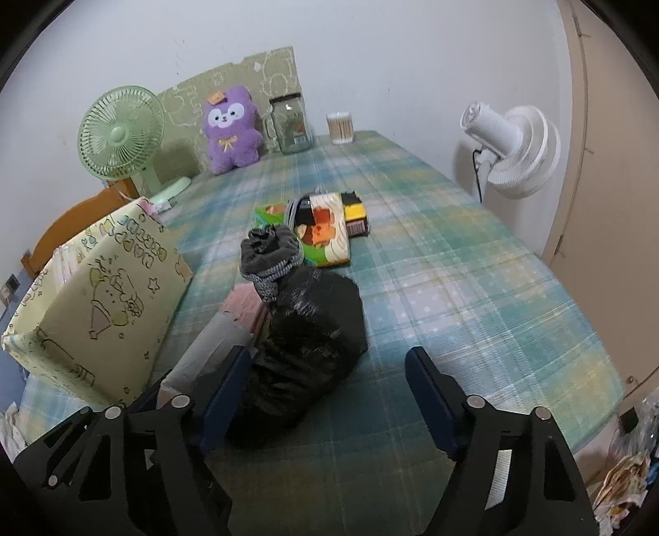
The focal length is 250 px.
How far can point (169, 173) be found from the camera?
59.2cm

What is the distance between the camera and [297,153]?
511 millimetres

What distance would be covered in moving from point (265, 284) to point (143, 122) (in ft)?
1.74

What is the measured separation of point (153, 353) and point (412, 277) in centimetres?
21.3

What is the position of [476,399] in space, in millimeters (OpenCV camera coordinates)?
(50, 39, 69)

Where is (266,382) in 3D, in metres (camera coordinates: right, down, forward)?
(-0.030, 0.048, 0.116)

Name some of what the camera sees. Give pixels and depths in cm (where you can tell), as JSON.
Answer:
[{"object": "cotton swab pot", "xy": [340, 128], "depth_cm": 48.9}, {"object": "grey drawstring pouch", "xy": [270, 256], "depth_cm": 14.3}, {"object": "glass jar", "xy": [290, 124]}, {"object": "purple plush", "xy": [231, 128], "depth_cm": 47.1}, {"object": "white fan", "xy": [511, 153], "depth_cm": 45.9}, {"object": "green fan", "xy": [120, 136]}]

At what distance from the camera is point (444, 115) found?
0.57 metres

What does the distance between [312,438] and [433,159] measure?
797 mm

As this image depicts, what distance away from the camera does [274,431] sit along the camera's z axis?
0.12 metres

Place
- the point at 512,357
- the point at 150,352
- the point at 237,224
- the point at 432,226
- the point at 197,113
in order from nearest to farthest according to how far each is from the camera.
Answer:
the point at 512,357 < the point at 150,352 < the point at 432,226 < the point at 237,224 < the point at 197,113

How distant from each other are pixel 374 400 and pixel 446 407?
61 mm

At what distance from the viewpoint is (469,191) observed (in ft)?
2.46

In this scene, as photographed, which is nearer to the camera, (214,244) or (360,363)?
(360,363)

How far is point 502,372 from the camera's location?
117 millimetres

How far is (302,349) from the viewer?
121 mm

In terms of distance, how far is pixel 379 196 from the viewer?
0.29 m
